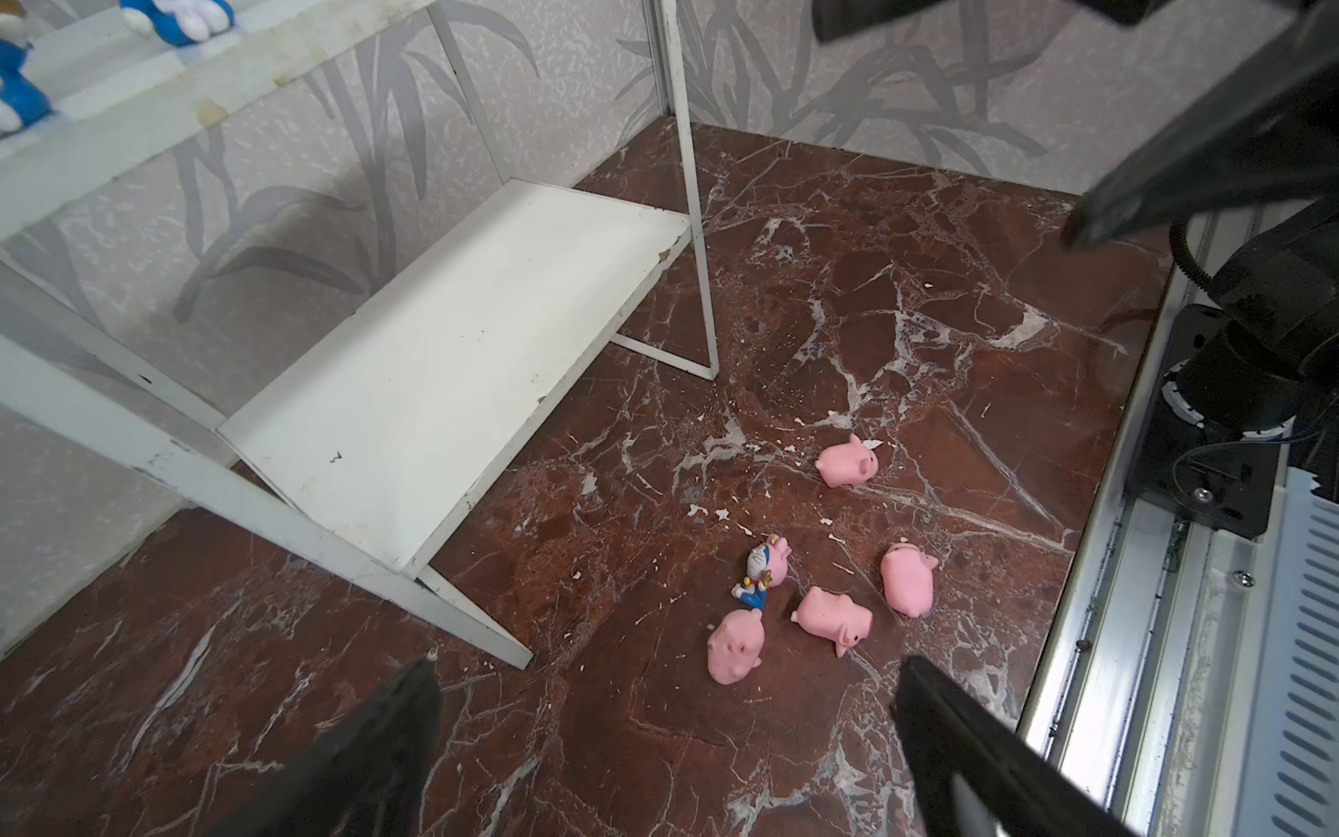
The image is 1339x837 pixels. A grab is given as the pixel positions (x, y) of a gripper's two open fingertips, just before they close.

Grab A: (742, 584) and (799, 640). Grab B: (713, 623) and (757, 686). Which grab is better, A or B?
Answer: B

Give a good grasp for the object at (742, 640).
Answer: [[710, 621], [766, 681]]

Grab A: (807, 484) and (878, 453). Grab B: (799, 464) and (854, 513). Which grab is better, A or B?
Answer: A

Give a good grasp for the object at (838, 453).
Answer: [[804, 460], [888, 483]]

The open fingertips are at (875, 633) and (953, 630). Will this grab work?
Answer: No

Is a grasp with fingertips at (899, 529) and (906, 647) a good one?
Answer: Yes

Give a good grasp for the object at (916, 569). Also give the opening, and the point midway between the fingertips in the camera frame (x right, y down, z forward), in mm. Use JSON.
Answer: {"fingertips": [[865, 584], [947, 587]], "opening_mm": 53, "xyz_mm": [167, 110, 328]}

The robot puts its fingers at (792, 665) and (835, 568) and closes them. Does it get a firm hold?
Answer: Yes

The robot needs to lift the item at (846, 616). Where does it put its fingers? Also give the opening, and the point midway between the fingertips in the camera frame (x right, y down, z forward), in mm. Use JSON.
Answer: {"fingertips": [[814, 658], [843, 589]], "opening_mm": 50, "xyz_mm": [111, 133, 323]}

